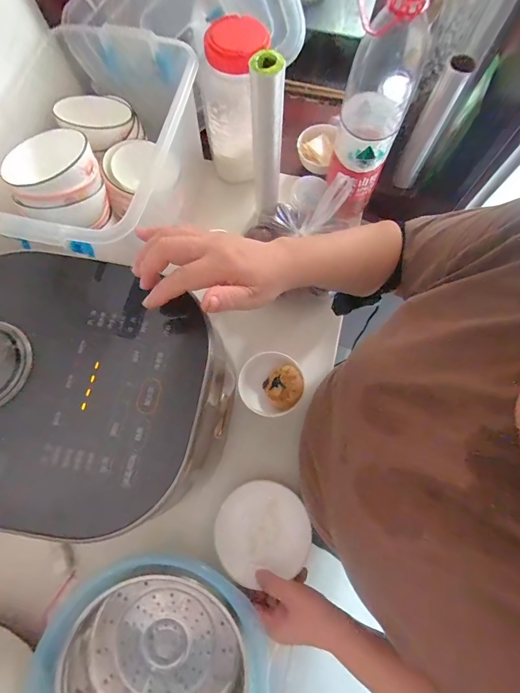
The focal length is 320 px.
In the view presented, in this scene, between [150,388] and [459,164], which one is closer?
[150,388]

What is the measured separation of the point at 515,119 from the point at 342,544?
0.69 meters

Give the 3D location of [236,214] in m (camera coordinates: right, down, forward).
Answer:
(-0.051, -0.291, 0.710)

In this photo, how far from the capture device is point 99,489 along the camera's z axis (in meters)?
0.27

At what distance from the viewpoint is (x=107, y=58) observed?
497 mm

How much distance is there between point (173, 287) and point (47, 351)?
145 millimetres

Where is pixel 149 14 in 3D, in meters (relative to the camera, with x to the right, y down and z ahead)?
(-0.202, -0.605, 0.587)

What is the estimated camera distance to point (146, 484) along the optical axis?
27.0 centimetres

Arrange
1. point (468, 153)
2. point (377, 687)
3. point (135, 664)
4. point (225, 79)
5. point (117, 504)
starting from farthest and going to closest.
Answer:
point (468, 153) → point (225, 79) → point (135, 664) → point (377, 687) → point (117, 504)

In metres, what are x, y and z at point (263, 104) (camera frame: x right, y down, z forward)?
(0.004, -0.309, 0.412)

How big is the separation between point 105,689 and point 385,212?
0.90 m

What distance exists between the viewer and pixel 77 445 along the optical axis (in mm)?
277

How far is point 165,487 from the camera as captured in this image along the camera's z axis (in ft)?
0.90

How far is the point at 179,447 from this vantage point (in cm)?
28.4

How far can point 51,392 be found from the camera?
11.40 inches

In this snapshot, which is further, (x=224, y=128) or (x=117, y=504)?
(x=224, y=128)

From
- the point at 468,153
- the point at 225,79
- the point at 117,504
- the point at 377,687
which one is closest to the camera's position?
the point at 117,504

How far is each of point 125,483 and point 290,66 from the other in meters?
0.77

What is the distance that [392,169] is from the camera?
1.958 feet

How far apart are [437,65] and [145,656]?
37.15 inches

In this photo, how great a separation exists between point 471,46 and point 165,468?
664 millimetres

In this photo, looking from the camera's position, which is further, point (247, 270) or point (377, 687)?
point (377, 687)

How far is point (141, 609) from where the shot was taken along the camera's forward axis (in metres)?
0.42
